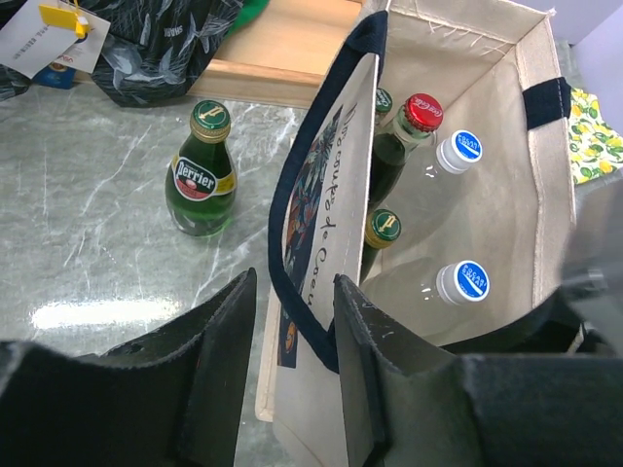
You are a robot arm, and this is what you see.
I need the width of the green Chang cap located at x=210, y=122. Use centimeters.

roughly 3 cm

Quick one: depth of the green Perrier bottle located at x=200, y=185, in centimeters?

roughly 32 cm

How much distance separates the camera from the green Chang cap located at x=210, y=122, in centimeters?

roughly 26 cm

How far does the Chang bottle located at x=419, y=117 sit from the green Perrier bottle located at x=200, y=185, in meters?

roughly 0.18 m

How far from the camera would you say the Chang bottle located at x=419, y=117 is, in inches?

roughly 10 in

